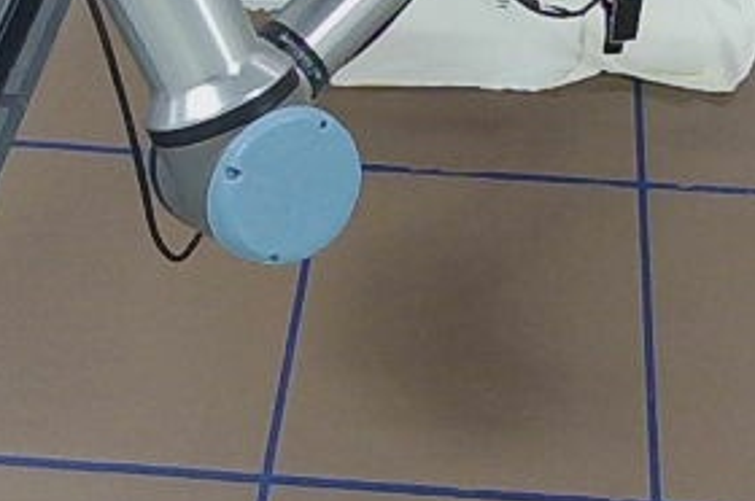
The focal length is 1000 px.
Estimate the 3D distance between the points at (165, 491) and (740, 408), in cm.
60.6
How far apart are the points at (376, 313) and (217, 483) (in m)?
0.250
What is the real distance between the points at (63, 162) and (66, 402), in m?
0.332
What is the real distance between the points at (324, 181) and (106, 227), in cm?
58.3
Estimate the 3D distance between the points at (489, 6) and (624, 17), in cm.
40.6
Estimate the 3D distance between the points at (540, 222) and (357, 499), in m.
0.395
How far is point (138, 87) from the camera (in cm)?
133.0
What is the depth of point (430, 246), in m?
1.181
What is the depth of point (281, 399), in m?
1.070
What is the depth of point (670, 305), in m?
1.138
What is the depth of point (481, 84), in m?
1.327
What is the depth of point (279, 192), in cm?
69.4
